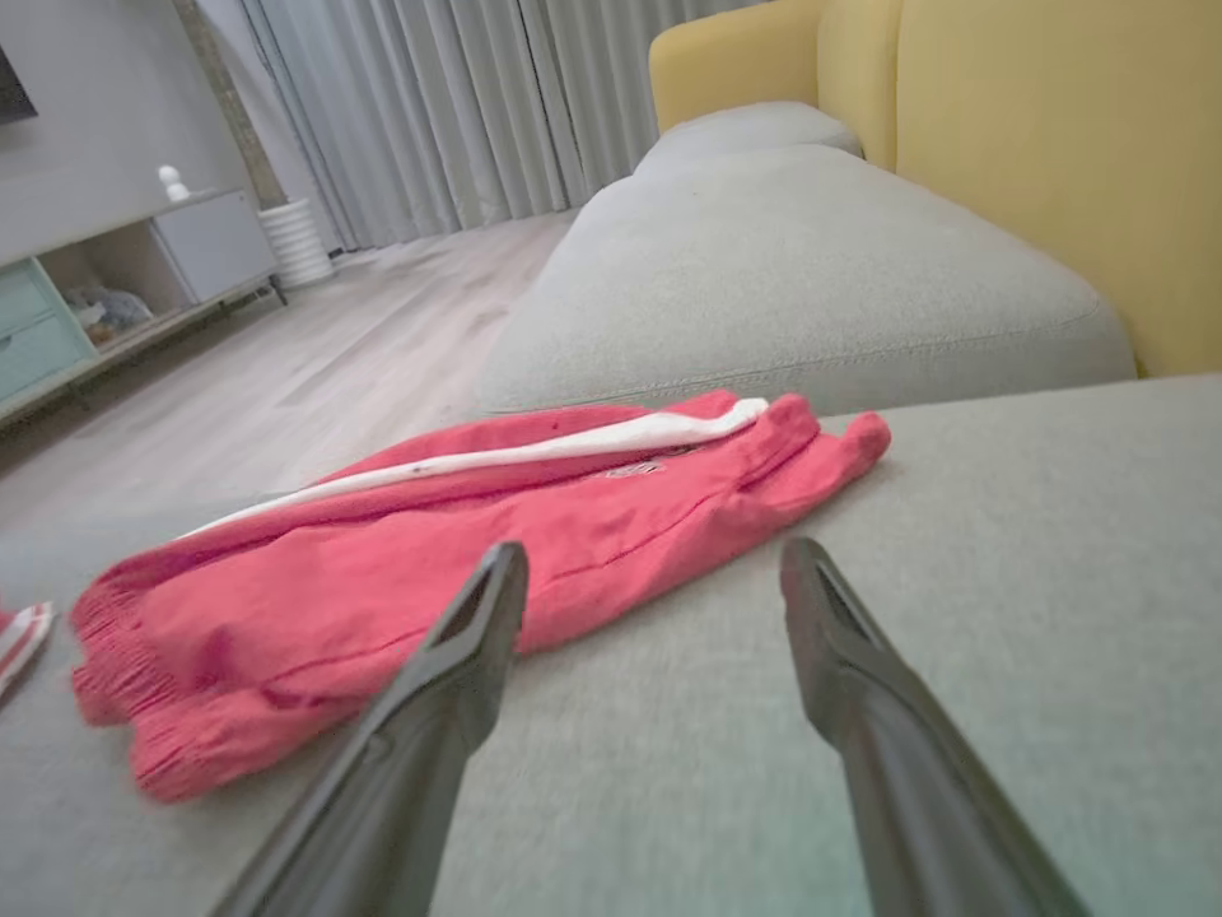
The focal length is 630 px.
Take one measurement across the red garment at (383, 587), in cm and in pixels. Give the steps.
Real size ≈ 29.8 cm
Endpoints: (82, 708), (812, 416)
Size in the image = √((812 - 82)² + (708 - 416)²) = 786 px
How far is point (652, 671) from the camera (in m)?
0.192
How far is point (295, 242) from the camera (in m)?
2.851
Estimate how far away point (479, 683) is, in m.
0.085
